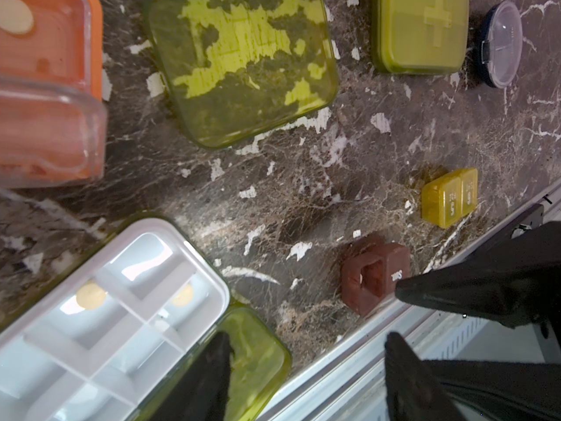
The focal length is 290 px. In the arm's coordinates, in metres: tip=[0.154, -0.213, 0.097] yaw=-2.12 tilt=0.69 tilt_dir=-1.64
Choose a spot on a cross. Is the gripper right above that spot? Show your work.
Cross: pixel (437, 15)
Spot straight below the gripper: (213, 253)
Offset right in the image ≈ 0.164 m
Offset up in the image ≈ 0.142 m
Image right, in the arm's axes = (cos(yaw), sin(yaw)) = (cos(-2.12), sin(-2.12)) = (-0.522, -0.853)
Image up, in the arm's axes = (-sin(yaw), cos(yaw)) = (0.853, -0.522)
Move = offset right * image right + offset up * image up = 0.164 * (-0.522, -0.853) + 0.142 * (0.853, -0.522) = (0.036, -0.214) m
New position = tip + move = (0.154, -0.213) + (0.036, -0.214) = (0.190, -0.427) m
Distance to move = sqrt(0.036^2 + (-0.214)^2) = 0.217 m
Lined up (within 0.02 m)? 0.217 >= 0.02, so no
